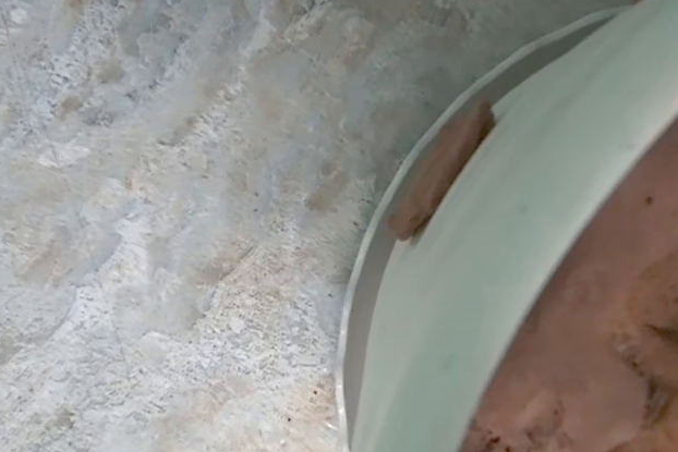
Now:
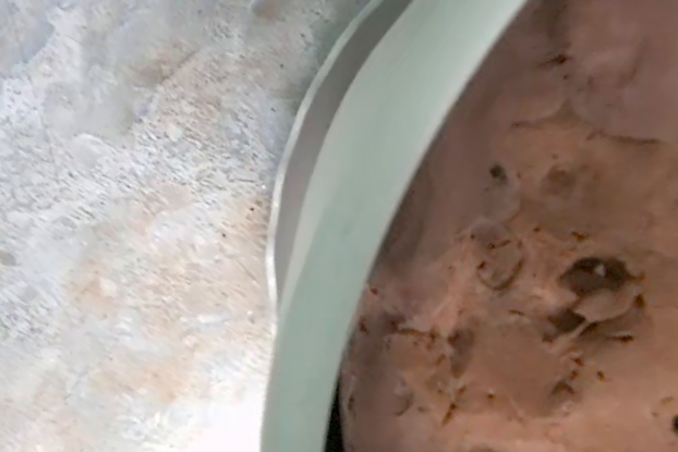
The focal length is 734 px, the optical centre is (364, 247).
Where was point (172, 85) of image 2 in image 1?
[233, 280]
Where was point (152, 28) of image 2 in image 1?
[211, 229]
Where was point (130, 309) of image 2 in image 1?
out of view
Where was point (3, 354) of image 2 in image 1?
out of view
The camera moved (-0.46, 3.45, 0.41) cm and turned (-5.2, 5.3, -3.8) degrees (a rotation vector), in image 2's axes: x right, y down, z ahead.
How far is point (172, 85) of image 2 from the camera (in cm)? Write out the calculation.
Same point in image 1: (233, 280)
Lens distortion: small, but non-square pixels can throw off triangulation
Estimated depth ~ 24.1 cm
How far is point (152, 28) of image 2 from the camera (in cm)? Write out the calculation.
Same point in image 1: (211, 229)
Lens distortion: small, but non-square pixels can throw off triangulation
Estimated depth ~ 23.7 cm
